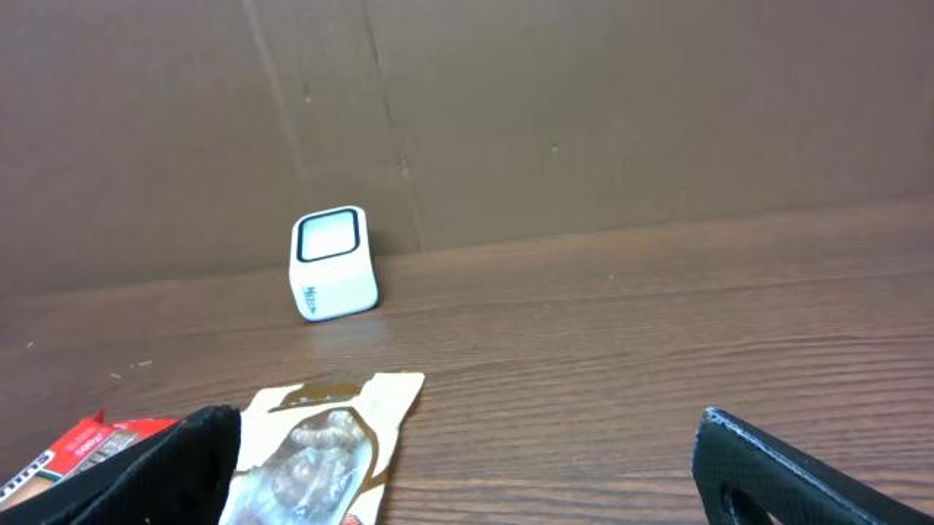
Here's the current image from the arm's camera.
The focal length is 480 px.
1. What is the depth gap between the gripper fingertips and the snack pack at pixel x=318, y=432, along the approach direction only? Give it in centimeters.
Roughly 18.1 cm ahead of the tips.
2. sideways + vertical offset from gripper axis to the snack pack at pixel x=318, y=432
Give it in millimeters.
You'd move 103 mm left and 179 mm down.
